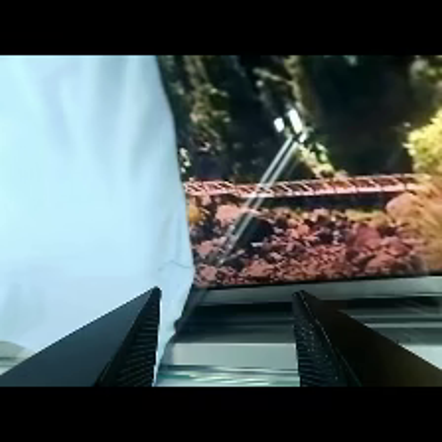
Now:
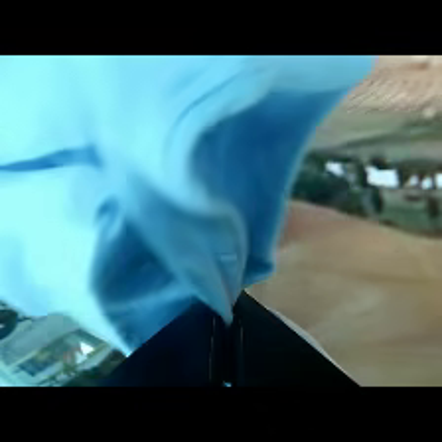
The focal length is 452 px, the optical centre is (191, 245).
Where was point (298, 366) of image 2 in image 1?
on the gripper
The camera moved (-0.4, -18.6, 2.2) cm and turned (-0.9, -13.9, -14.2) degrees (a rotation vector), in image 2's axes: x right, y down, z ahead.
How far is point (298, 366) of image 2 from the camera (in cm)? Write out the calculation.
In image 1: it moves with the camera, so can't triangulate
Estimated depth: about 10.9 cm
